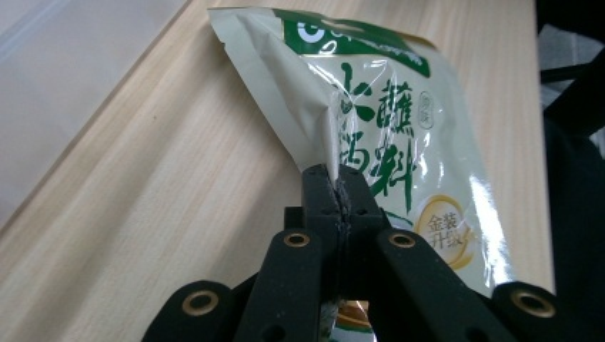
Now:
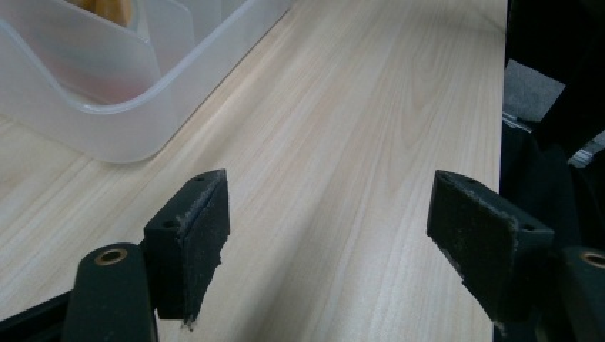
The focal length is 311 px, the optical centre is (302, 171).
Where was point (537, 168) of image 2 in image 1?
[576, 186]
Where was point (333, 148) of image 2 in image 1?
hidden
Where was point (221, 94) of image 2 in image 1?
[83, 161]
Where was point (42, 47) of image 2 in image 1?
out of view
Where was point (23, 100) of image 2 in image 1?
out of view
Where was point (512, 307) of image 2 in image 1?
on the gripper
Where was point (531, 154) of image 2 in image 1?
[566, 163]
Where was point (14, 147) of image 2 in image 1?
out of view
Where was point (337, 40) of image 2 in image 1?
hidden
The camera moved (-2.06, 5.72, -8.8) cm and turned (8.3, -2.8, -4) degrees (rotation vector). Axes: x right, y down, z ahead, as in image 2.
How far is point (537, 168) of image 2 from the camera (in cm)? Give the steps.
In image 1: (576, 186)
Lens distortion: small
Without the rotation = (576, 186) rotated by (-8.3, 2.8, 4) degrees = (608, 255)
Shift in y = 255 - 168 = 87 px
Pixels from centre = 255 - 171 = 84 px
Depth = (focal length × move down - pixels from centre × move ahead) / shift = (311 × 5.72 - 84 × (-8.8)) / 87 = (1778.92 - (-739.2)) / 87 = 2518.12 / 87 = 28.9 cm
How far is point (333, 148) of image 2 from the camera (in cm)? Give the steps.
In image 1: hidden, so can't triangulate
Estimated depth ≈ 19.6 cm
